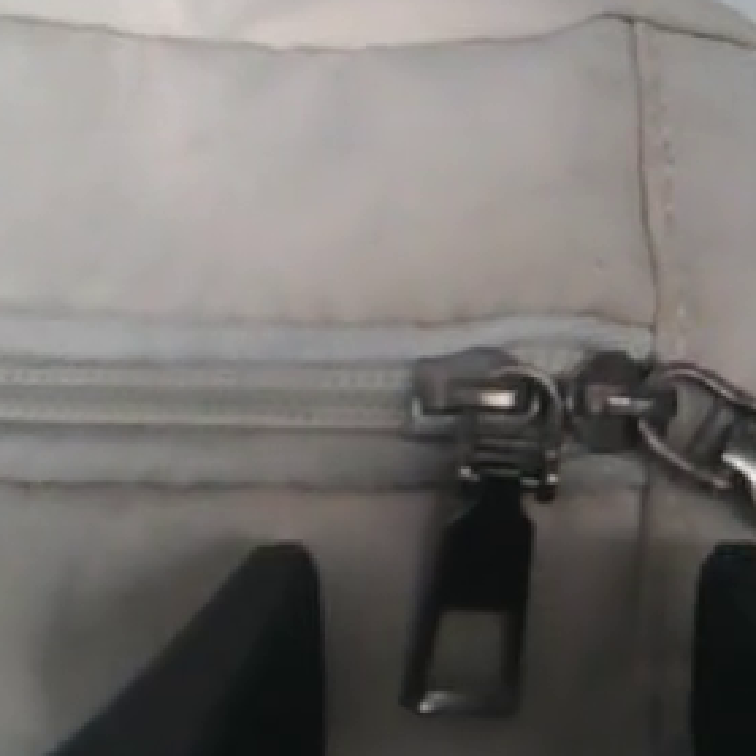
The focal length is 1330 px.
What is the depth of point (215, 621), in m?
0.099
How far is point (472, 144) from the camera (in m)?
0.136
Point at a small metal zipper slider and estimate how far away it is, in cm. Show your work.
Pixel: (505, 410)
Edge pixels: (476, 713), (492, 350)
Apparent span = sqrt((492 - 476)^2 + (713 - 350)^2) = 363 px
Actual span: about 3.2 cm
Depth = focal length * actual span / apparent span = 1330 * 3.2 / 363 = 11.7 cm
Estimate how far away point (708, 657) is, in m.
0.111
